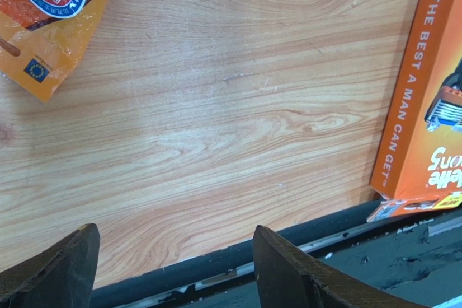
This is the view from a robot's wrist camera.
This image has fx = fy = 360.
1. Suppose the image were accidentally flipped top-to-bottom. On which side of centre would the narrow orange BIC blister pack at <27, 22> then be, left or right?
left
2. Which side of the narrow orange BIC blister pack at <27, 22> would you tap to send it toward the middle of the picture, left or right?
left
